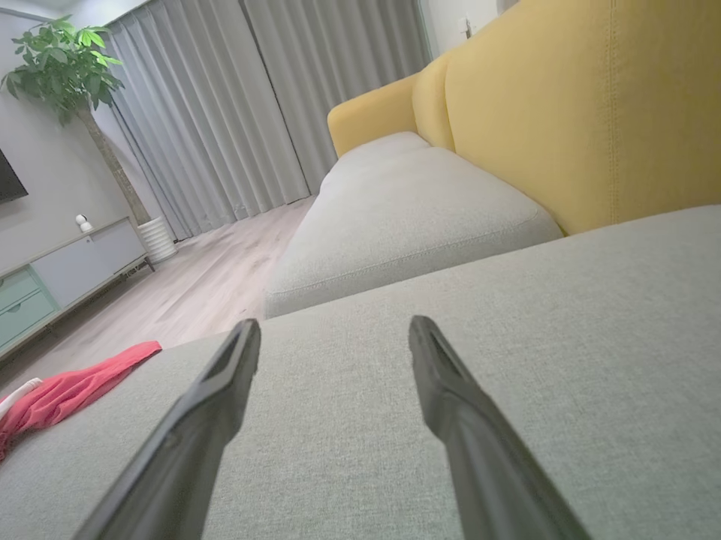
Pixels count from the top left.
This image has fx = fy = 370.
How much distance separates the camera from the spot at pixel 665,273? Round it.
0.32 m
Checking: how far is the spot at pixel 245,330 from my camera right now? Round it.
0.10 m
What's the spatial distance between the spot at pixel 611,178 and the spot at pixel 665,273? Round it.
0.28 m
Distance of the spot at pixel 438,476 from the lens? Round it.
0.21 m
